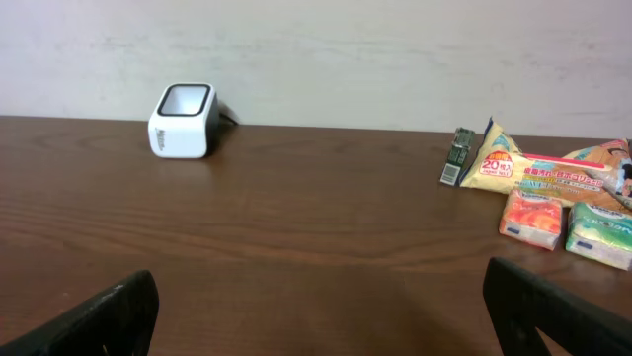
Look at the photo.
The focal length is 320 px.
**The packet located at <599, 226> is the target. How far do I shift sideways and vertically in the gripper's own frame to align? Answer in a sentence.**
The gripper should go 29.8 cm right and 11.4 cm down.

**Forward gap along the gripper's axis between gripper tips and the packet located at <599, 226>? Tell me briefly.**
21.0 cm along the approach axis.

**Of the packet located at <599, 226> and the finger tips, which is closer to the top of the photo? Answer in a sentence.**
The packet located at <599, 226> is nearer the top of the photo than the finger tips.

